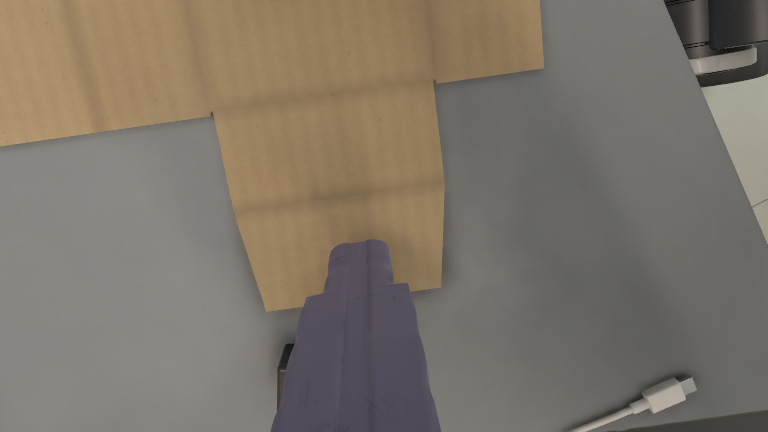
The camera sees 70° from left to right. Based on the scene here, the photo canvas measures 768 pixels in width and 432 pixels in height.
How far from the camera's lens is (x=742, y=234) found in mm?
248

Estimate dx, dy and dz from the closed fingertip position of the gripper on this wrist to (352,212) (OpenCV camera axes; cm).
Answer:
(-0.6, -2.2, 3.0)

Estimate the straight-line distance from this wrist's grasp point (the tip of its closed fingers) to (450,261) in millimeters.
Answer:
56

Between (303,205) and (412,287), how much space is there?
5.9 cm

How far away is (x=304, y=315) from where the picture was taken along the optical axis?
14.7 cm

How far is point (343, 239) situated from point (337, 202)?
0.64 inches

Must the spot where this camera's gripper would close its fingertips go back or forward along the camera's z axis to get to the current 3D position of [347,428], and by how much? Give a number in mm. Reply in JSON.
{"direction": "back", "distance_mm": 107}

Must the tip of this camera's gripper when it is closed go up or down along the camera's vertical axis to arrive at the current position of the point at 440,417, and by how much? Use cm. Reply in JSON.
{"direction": "down", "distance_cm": 7.8}

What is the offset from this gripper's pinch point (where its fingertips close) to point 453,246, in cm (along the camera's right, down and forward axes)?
(3.9, -0.7, 3.9)

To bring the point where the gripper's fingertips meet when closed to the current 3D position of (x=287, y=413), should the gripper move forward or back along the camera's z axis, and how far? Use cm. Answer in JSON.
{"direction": "back", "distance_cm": 10.1}

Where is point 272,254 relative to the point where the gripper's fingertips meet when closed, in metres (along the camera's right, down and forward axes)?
(-0.041, -0.004, 0.030)

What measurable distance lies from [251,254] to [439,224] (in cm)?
8.3

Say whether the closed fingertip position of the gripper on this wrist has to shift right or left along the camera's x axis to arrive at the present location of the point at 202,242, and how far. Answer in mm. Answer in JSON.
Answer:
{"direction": "left", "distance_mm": 73}

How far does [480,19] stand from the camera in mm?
221

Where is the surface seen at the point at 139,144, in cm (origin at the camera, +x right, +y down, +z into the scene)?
(-10.4, -3.0, 23.2)

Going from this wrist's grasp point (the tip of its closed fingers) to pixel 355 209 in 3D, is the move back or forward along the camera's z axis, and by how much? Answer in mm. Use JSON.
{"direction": "forward", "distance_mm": 30}

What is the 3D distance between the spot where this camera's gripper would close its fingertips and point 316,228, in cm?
4.0

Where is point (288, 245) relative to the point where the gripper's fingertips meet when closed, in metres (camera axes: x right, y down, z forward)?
(-0.034, -0.008, 0.030)

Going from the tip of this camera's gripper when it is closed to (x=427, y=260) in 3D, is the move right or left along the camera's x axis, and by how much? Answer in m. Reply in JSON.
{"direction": "right", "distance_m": 0.027}

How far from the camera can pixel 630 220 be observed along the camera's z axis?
0.804ft
